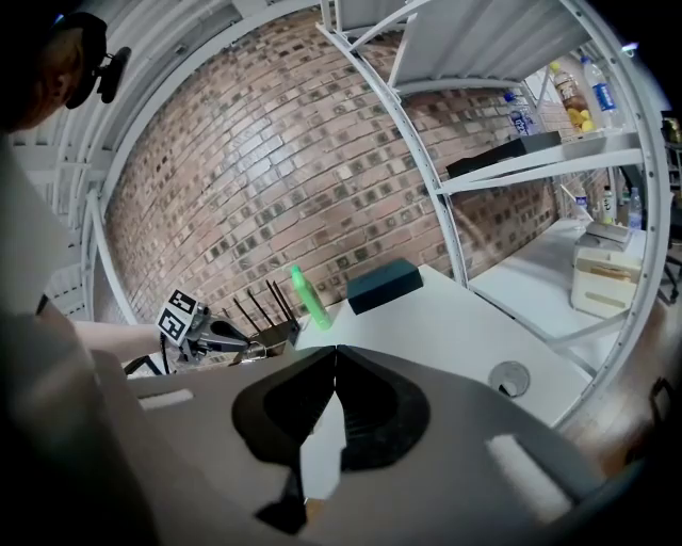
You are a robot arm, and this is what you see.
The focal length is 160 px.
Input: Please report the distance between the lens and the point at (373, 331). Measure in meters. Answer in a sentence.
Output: The distance between the lens and the point at (373, 331) is 0.409m.
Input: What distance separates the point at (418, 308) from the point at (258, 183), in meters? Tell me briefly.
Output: Straight-line distance, the point at (418, 308) to the point at (258, 183): 0.709m.
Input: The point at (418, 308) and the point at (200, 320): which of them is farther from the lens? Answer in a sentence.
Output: Checking the point at (418, 308) against the point at (200, 320), the farther from the camera turns out to be the point at (418, 308).
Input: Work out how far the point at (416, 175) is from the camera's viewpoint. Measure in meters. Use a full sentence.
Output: The camera's distance to the point at (416, 175) comes out to 0.522m.
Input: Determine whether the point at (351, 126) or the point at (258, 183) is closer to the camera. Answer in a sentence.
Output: Comparing the point at (351, 126) and the point at (258, 183), the smaller distance from the camera belongs to the point at (351, 126).
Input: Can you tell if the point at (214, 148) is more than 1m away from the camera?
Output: No.
